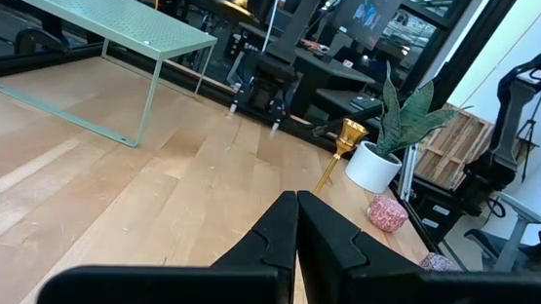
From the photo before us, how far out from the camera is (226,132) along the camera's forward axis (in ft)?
1.989

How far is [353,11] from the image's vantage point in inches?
44.76

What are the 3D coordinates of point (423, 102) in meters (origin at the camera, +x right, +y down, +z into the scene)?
(0.310, -0.100, 0.643)

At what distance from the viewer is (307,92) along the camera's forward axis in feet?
3.791

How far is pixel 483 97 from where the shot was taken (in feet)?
6.090

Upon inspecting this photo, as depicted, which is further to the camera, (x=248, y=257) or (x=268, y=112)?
(x=268, y=112)

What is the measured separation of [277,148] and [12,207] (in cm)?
44.8

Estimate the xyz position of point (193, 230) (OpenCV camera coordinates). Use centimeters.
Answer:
(-8.2, 8.3, 33.4)

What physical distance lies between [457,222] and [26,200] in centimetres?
85.2

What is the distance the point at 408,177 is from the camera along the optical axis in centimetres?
67.9

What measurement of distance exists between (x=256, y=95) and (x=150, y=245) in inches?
19.39

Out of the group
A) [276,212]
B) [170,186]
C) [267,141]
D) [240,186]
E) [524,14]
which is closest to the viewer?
[276,212]

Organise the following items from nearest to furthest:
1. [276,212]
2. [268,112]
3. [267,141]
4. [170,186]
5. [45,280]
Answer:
[276,212] < [45,280] < [170,186] < [267,141] < [268,112]

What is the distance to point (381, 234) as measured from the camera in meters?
0.516

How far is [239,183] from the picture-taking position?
1.502 feet

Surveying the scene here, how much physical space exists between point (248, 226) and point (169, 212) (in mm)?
96

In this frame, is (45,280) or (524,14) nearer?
(45,280)

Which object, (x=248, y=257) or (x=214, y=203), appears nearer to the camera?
(x=248, y=257)

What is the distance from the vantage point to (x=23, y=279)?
0.217 m

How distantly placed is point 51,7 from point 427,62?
1023 mm

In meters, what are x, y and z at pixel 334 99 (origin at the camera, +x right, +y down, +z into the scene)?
(0.223, -0.182, 1.103)

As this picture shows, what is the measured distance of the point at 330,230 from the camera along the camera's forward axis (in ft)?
0.246
